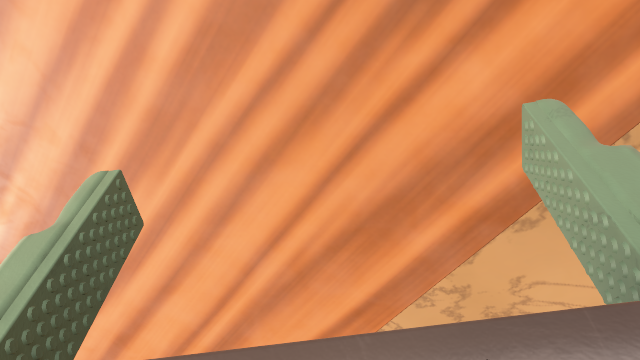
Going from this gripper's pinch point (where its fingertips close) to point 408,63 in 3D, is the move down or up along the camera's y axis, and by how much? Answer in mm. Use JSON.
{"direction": "up", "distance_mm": 77}

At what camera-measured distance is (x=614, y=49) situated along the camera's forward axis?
34.1 centimetres

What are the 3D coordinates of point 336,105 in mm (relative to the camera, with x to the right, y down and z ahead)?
(12, -55, 399)

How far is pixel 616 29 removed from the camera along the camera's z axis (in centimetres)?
33.5

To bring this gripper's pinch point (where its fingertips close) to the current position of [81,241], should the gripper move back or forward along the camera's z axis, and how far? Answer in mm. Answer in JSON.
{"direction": "back", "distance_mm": 24}

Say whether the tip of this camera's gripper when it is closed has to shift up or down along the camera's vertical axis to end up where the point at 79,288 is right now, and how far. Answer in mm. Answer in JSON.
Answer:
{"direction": "down", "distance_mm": 29}

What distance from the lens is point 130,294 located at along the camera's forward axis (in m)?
0.568

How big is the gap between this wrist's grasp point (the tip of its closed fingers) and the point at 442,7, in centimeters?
23.5

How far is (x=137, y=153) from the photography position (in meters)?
0.460

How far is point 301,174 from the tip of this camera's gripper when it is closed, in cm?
28.8

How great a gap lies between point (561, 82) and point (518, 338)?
339mm

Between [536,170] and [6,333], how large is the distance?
0.399ft

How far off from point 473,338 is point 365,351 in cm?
1.2

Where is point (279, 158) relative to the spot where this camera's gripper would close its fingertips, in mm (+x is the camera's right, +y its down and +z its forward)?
(-32, -14, 283)

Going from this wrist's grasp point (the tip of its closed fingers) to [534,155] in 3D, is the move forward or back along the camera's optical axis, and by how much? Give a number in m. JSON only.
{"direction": "back", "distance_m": 0.018}

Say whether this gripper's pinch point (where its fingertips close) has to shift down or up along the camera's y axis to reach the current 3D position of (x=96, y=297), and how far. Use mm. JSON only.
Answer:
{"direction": "down", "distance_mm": 32}

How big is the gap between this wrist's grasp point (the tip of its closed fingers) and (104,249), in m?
0.061

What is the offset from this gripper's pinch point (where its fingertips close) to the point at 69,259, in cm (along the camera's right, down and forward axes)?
(-5.6, 2.1, -3.1)

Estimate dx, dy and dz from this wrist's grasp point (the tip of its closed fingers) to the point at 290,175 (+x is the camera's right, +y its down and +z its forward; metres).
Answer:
(-0.024, 0.000, 0.291)

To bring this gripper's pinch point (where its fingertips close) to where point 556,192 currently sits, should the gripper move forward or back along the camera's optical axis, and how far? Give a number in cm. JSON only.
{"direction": "back", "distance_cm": 2.9}
